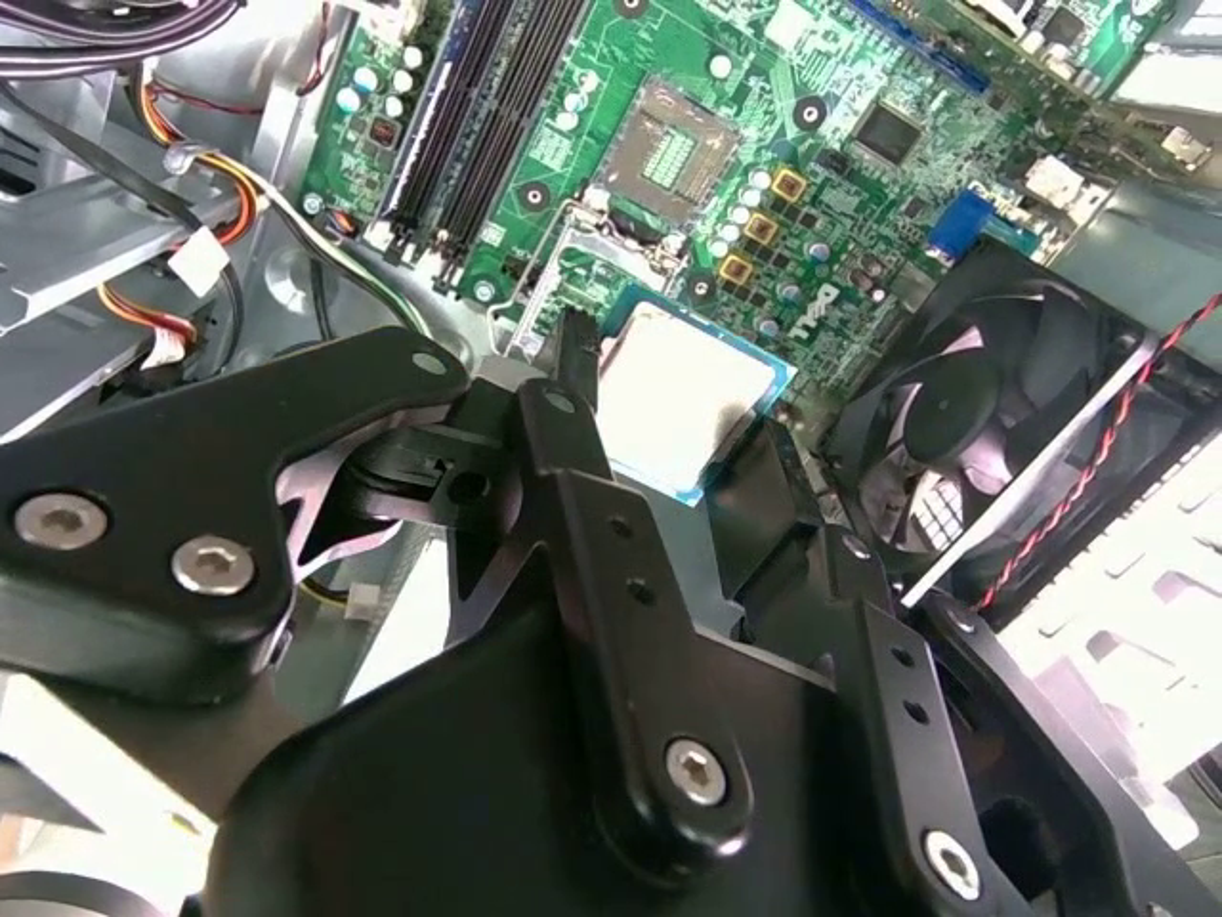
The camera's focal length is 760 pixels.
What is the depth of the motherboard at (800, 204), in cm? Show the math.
Physical size ≈ 28.1 cm
Edge pixels: (314, 204), (1087, 204)
Apparent size = 1087 - 314 = 773 px
Depth = focal length * physical size / apparent size = 760 * 28.1 / 773 = 27.6 cm
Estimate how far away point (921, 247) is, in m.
0.30
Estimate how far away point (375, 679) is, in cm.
21.9
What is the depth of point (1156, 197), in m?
0.23
